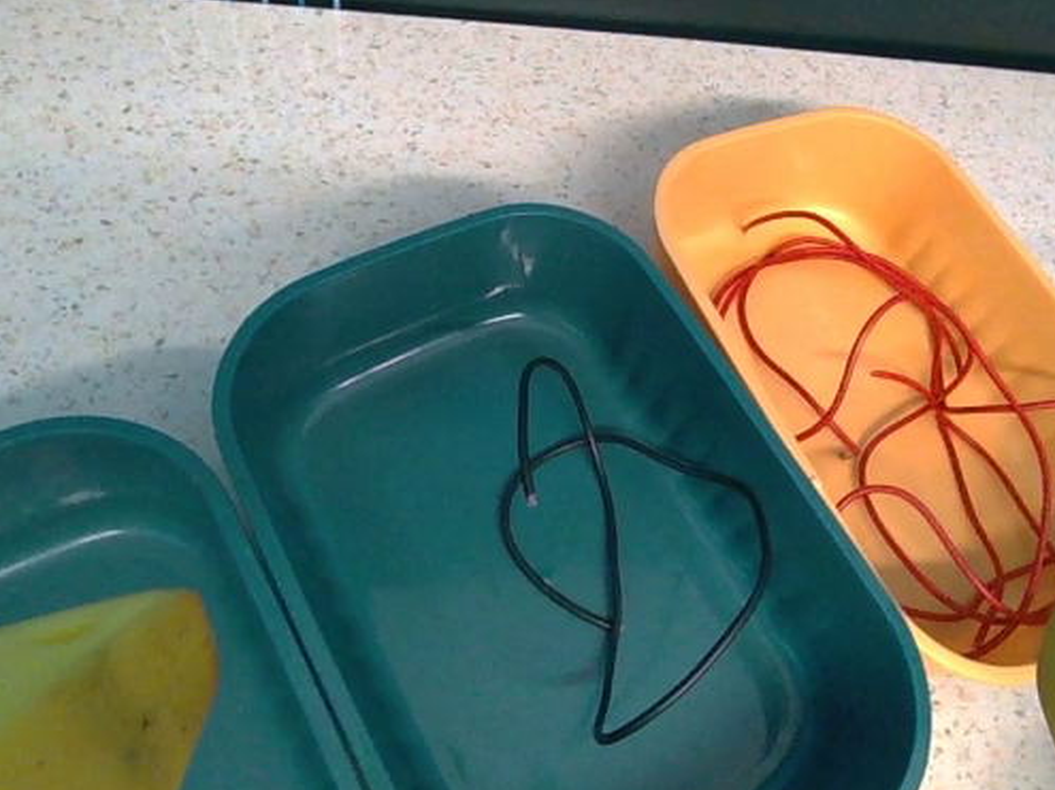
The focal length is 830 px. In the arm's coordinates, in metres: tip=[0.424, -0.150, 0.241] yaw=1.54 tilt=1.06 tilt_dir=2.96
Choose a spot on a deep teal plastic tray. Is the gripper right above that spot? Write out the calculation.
Deep teal plastic tray: at (367, 386)
Going straight down, the gripper lands at: (459, 783)
Gap right in the picture ~ -0.052 m
Gap up in the picture ~ 0.140 m
Picture right, in the arm's axes = (cos(yaw), sin(yaw)) = (cos(1.54), sin(1.54)) = (0.031, 1.000)
Picture up, in the arm's axes = (-sin(yaw), cos(yaw)) = (-1.000, 0.031)
Move = gap right * picture right + gap up * picture up = -0.052 * (0.031, 1.000) + 0.140 * (-1.000, 0.031) = (-0.142, -0.048) m
New position = tip + move = (0.424, -0.150) + (-0.142, -0.048) = (0.282, -0.198) m
Length of the move = sqrt((-0.142)**2 + (-0.048)**2) = 0.150 m
Lined up (within 0.02 m)? 0.150 >= 0.02, so no
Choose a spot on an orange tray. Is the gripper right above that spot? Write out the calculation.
Orange tray: at (855, 167)
Going straight down, the gripper lands at: (459, 783)
Gap right in the picture ~ 0.164 m
Gap up in the picture ~ 0.275 m
Picture right, in the arm's axes = (cos(yaw), sin(yaw)) = (cos(1.54), sin(1.54)) = (0.031, 1.000)
Picture up, in the arm's axes = (-sin(yaw), cos(yaw)) = (-1.000, 0.031)
Move = gap right * picture right + gap up * picture up = 0.164 * (0.031, 1.000) + 0.275 * (-1.000, 0.031) = (-0.270, 0.173) m
New position = tip + move = (0.424, -0.150) + (-0.270, 0.173) = (0.154, 0.023) m
Length of the move = sqrt((-0.270)**2 + 0.173**2) = 0.321 m
Lined up (within 0.02 m)? 0.321 >= 0.02, so no
